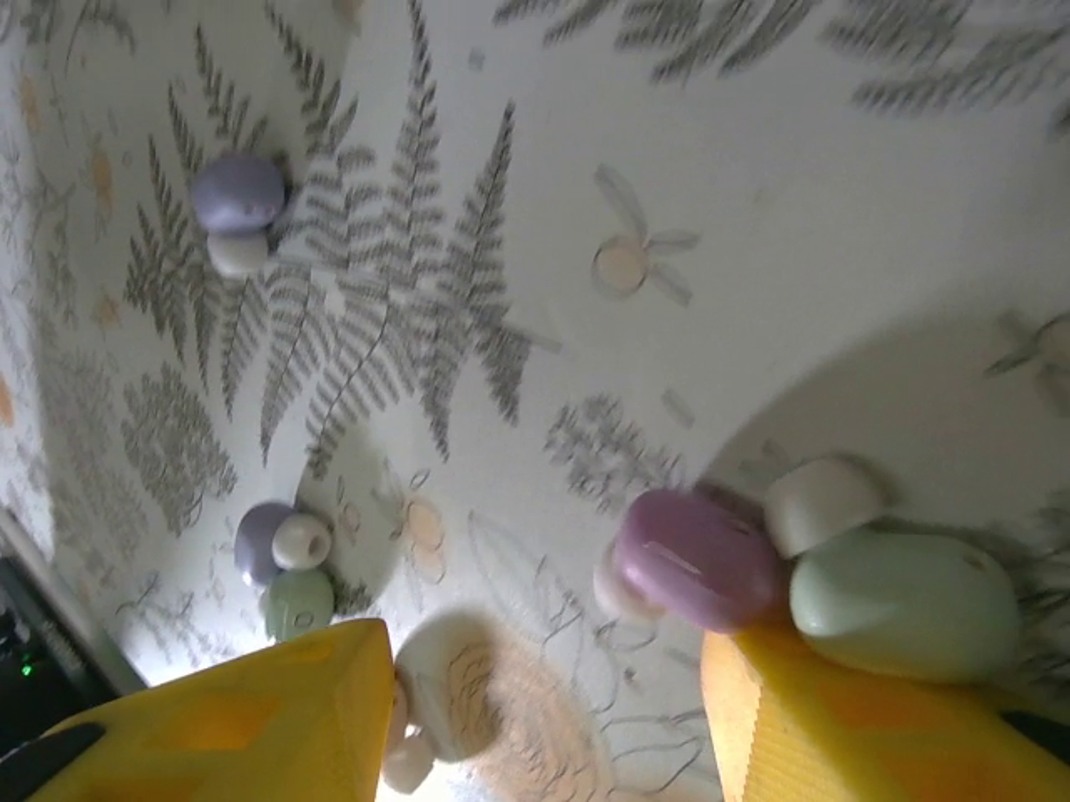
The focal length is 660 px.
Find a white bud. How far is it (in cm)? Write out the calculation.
Pixel: (828, 500)
Opposite edges: (766, 525), (871, 476)
Size in pixels = sqrt((871 - 766)^2 + (525 - 476)^2) = 116 px
Real size: about 1.4 cm
Depth = focal length * real size / size in pixels = 660 * 1.4 / 116 = 8.0 cm
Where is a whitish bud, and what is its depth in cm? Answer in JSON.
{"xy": [408, 766], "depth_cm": 13.8}
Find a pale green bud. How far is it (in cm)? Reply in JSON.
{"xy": [903, 604], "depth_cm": 6.9}
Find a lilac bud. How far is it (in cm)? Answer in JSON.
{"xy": [694, 560], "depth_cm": 8.5}
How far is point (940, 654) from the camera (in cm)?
6.8
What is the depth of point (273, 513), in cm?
15.0
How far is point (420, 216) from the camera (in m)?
0.115
